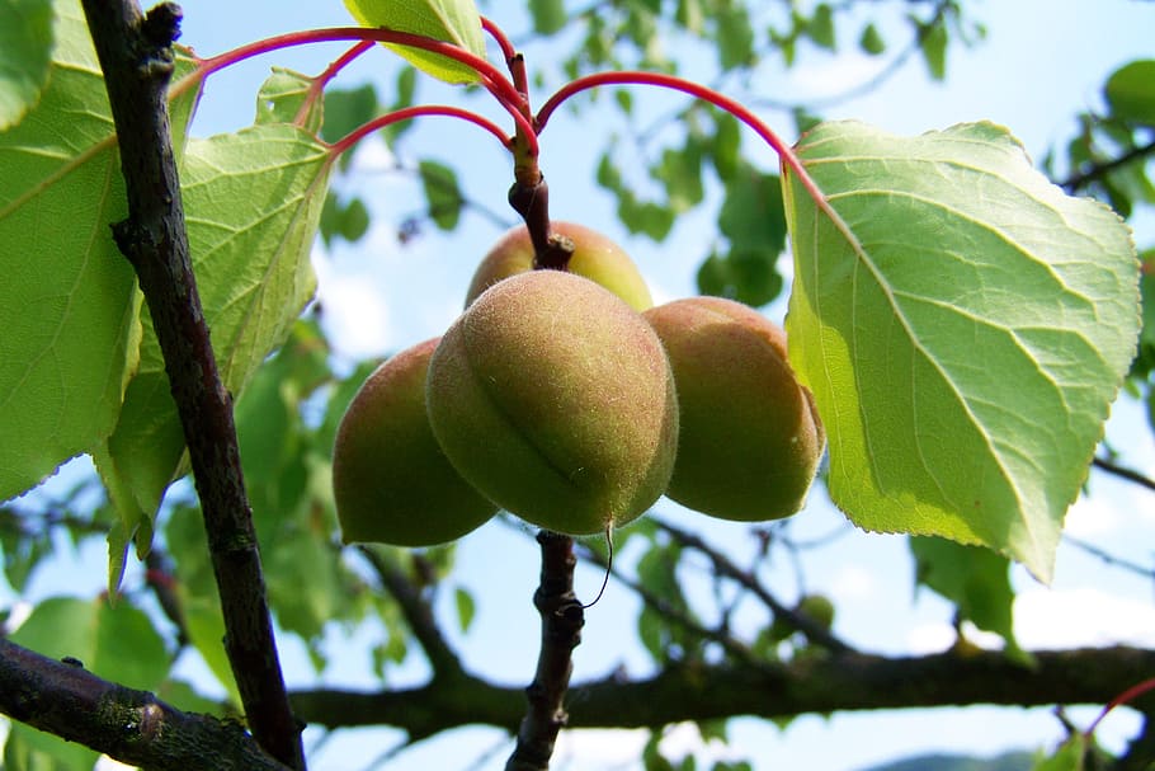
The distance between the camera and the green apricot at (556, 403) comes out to 231 millimeters.
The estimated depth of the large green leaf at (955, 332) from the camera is 232 millimeters.
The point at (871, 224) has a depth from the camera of 246 millimeters.
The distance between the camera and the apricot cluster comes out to 231 millimeters.
